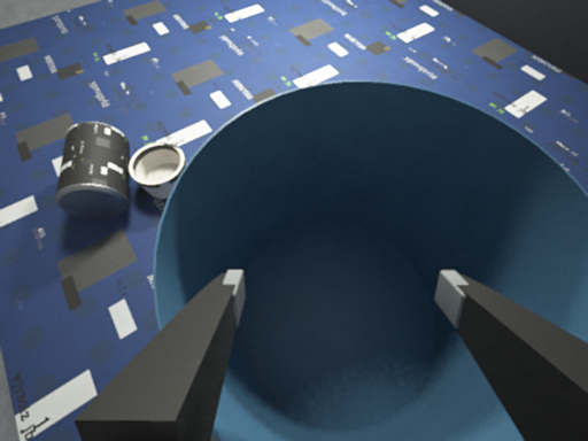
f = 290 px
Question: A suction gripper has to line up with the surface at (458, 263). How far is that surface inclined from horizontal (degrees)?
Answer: 89 degrees

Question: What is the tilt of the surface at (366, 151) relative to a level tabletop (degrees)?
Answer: 89 degrees

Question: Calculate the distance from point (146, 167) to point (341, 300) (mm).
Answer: 324 millimetres

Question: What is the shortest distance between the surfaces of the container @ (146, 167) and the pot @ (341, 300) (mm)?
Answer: 142 millimetres

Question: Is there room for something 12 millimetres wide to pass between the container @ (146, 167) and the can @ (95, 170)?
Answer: No

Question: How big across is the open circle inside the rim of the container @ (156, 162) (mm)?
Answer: 63 millimetres

